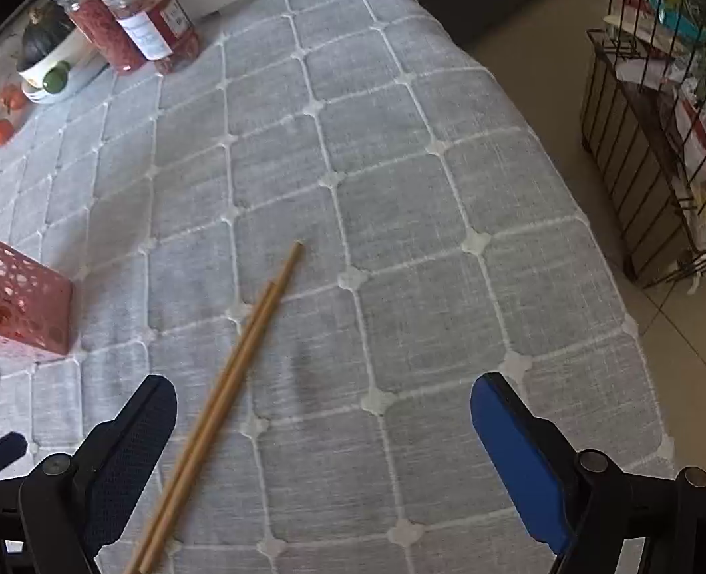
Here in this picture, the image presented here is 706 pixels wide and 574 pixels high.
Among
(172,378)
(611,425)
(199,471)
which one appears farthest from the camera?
(172,378)

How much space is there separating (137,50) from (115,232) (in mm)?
221

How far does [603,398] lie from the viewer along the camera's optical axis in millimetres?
172

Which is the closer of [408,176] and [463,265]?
[463,265]

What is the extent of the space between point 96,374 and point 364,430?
0.20m

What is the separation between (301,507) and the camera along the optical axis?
0.19m

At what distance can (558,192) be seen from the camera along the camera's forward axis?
0.711 ft

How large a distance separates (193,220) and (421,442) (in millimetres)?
207

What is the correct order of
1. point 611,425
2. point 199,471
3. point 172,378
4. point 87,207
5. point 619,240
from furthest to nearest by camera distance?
point 619,240 > point 87,207 > point 172,378 > point 199,471 > point 611,425

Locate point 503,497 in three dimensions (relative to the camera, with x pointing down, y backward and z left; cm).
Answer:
(10.1, -16.9, -7.3)

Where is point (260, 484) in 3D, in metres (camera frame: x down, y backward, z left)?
(0.108, -0.200, 0.048)

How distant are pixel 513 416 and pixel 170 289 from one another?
0.763ft

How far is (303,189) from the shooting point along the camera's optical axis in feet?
0.84

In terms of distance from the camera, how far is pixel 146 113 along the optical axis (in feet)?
1.07

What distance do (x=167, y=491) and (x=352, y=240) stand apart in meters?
0.19

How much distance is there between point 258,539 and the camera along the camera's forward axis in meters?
0.19

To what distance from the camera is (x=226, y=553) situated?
18.8cm

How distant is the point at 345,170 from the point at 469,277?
0.342 ft

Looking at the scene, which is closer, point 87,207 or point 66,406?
point 66,406

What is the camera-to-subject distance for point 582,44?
599mm

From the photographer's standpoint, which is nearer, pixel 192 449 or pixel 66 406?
pixel 192 449

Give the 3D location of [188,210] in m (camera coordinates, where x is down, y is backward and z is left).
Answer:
(-0.055, -0.275, 0.118)

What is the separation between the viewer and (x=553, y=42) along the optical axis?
0.61 metres
